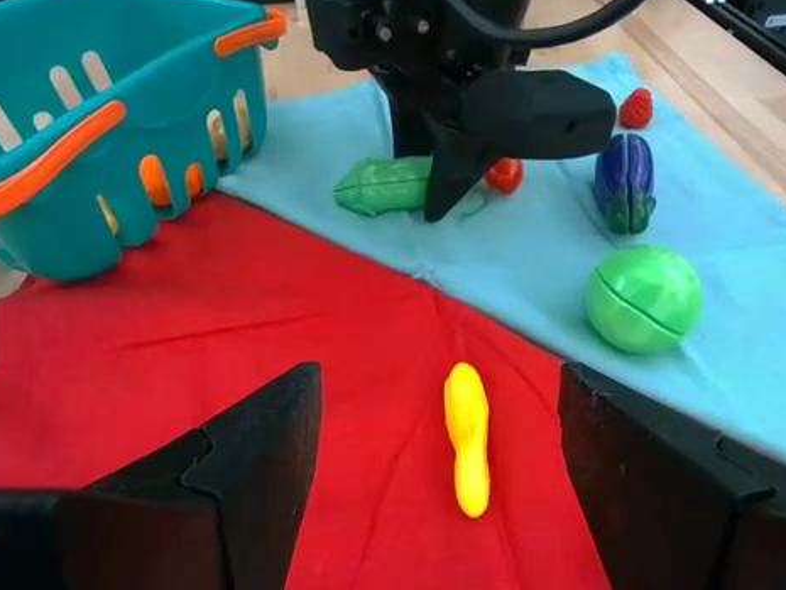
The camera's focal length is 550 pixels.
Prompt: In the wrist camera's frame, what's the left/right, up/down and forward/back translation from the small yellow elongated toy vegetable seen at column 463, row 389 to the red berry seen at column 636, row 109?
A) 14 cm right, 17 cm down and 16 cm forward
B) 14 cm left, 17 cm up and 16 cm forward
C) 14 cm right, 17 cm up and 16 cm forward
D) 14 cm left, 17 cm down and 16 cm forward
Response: C

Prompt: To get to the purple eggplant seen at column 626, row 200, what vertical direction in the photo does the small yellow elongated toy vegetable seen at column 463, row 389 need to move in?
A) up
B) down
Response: A

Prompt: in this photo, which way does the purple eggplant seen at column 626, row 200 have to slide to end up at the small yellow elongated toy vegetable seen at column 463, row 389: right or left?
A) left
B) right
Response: A

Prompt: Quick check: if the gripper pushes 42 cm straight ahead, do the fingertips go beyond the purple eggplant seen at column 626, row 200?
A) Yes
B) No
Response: A

